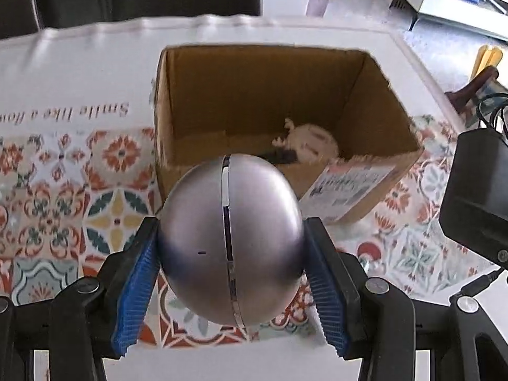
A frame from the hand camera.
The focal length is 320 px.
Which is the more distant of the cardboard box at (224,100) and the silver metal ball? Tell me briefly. The cardboard box is further away.
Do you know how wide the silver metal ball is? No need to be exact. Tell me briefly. I'd put it at 0.05 metres.
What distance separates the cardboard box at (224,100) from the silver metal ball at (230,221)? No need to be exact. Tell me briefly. approx 0.29 metres
